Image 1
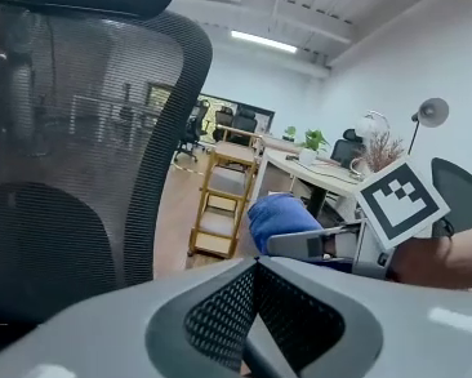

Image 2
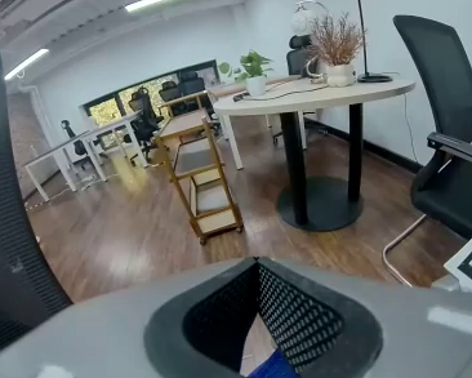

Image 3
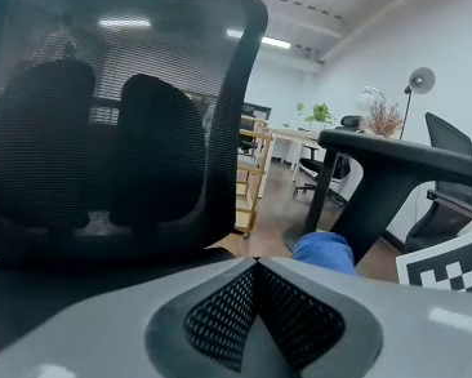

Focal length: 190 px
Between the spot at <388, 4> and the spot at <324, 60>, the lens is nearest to the spot at <388, 4>.
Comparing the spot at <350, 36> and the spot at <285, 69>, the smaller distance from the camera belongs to the spot at <350, 36>.
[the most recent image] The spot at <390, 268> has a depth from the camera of 111.0 centimeters.
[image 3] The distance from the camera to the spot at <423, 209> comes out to 116.4 centimeters.
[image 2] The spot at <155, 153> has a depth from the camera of 315.7 centimeters.
